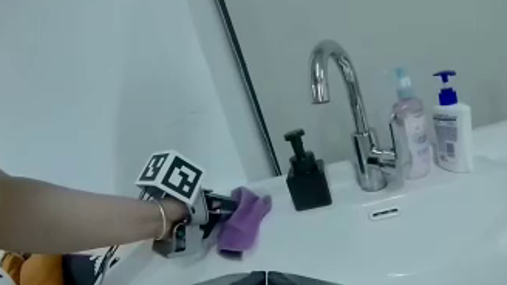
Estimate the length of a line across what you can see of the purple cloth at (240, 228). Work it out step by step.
Actual size ~ 12.3 cm
Edges: (232, 255), (253, 193)
Size in the image = sqrt((253 - 232)**2 + (255 - 193)**2) = 65 px
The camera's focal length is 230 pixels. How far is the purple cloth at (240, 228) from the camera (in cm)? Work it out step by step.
Depth = focal length * actual size / size in the image = 230 * 12.3 / 65 = 43.5 cm
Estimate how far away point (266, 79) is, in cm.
62.6
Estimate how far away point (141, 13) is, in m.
0.466
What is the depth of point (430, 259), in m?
0.276
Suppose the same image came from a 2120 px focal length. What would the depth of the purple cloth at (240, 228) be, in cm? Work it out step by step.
Depth = focal length * actual size / size in the image = 2120 * 12.3 / 65 = 401.2 cm
